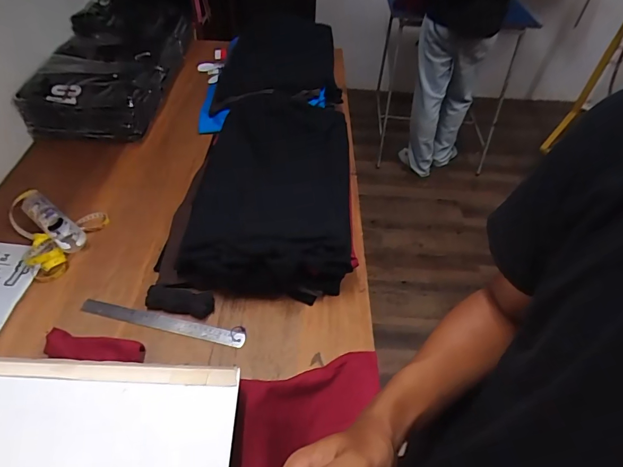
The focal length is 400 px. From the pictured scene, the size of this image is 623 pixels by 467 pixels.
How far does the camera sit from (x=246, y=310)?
0.797 metres

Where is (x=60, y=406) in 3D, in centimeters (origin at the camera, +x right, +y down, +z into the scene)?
(-31.4, 21.7, 50.1)

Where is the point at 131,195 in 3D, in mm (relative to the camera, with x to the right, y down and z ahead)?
(-459, -97, 1018)

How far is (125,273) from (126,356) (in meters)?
0.196

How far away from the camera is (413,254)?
6.545 ft

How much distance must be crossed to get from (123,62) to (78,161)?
12.55 inches

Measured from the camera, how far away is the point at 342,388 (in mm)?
686

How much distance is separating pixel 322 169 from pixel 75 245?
0.737 metres

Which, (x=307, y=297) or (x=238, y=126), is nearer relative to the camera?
(x=307, y=297)

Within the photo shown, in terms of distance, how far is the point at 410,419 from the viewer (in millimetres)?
349

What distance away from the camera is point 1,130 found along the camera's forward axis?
113.3 centimetres

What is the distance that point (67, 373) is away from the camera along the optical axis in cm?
52.6

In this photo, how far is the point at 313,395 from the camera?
0.668m

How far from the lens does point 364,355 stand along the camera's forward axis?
0.745 metres

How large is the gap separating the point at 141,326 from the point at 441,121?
6.510ft

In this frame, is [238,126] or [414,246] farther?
[414,246]

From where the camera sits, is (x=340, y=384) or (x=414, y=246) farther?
(x=414, y=246)

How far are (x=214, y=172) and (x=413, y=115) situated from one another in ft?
4.823

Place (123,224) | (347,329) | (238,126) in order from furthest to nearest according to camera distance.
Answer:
(238,126)
(123,224)
(347,329)

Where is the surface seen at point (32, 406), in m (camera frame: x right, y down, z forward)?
(-0.348, 0.216, 0.498)

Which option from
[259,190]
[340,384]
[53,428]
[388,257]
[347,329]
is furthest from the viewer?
[388,257]

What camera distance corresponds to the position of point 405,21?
6.794 ft

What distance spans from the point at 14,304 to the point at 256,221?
73.2 centimetres
